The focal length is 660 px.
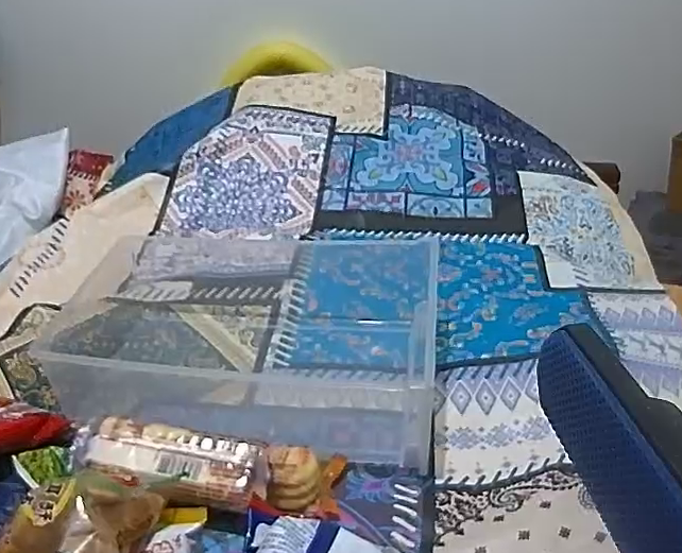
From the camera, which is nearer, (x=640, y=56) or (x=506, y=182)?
(x=506, y=182)

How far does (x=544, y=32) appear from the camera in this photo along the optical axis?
1475 mm

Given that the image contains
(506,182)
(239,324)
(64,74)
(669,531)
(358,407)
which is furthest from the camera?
(64,74)

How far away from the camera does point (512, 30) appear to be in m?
1.483

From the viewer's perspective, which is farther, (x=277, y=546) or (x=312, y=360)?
(x=312, y=360)

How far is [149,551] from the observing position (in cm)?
30.8

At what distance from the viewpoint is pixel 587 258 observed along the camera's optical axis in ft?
2.056

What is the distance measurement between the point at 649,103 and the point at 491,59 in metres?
0.445

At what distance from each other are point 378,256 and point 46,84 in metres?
1.583

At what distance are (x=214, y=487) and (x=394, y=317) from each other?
0.778 ft

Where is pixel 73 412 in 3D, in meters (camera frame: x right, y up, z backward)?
(-0.178, -0.099, -0.419)

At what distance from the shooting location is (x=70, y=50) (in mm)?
1644

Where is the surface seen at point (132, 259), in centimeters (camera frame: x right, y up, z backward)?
(-18.6, 1.2, -57.1)

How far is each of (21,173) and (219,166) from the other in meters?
0.540

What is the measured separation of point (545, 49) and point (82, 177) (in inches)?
43.98

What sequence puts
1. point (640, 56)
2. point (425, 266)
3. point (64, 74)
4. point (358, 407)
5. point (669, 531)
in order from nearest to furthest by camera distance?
point (669, 531)
point (358, 407)
point (425, 266)
point (640, 56)
point (64, 74)

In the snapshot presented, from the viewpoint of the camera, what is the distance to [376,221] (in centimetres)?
71.0

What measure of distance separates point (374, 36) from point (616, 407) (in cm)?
156.6

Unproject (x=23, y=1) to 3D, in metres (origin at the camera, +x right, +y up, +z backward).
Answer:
(-0.890, 0.754, -1.576)

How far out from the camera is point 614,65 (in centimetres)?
149.5

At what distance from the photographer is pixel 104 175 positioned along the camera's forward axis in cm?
102.8

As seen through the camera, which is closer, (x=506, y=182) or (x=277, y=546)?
(x=277, y=546)

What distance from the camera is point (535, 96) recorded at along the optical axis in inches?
61.59
